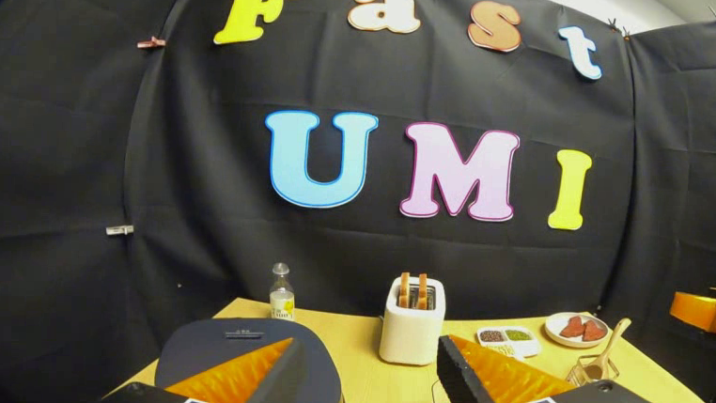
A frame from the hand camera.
Which one is more distant from the lens: the surface at 423,312 or the surface at 460,171? Answer in a sentence.

The surface at 460,171 is farther.

Depth estimate for the surface at 433,38, please. Tell me briefly.

811mm.

What distance separates the surface at 504,320 from the camera? Tell me briefly.

Looks like 743mm.

